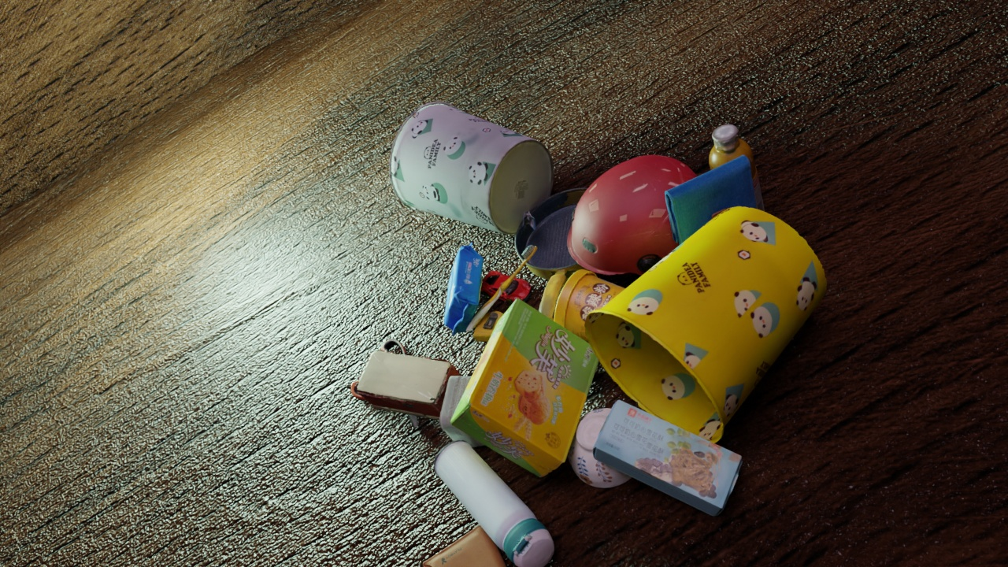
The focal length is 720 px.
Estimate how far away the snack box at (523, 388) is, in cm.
104.0
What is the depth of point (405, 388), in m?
1.165
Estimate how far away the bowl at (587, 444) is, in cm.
100.9
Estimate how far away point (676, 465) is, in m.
0.901
